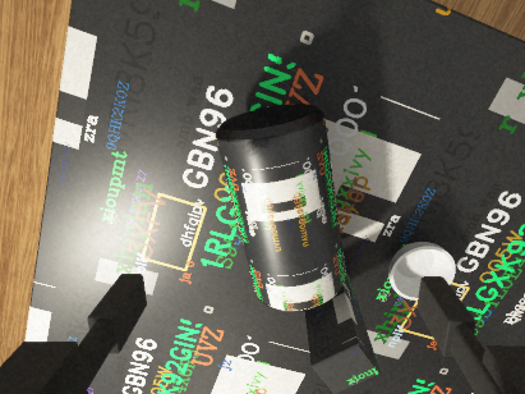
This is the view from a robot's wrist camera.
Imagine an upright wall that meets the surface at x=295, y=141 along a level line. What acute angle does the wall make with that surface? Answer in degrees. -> 66
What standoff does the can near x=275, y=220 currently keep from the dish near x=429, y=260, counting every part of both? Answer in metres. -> 0.044
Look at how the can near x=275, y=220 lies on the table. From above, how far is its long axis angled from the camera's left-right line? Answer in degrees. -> 78
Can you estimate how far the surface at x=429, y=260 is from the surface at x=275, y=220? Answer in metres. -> 0.160
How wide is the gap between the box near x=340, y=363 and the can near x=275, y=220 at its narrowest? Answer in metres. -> 0.007
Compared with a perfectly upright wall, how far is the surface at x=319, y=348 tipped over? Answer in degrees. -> 0
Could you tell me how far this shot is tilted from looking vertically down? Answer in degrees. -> 25
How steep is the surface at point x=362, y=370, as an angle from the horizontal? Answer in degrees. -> 0
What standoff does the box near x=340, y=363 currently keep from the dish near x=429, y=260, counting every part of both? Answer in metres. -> 0.029
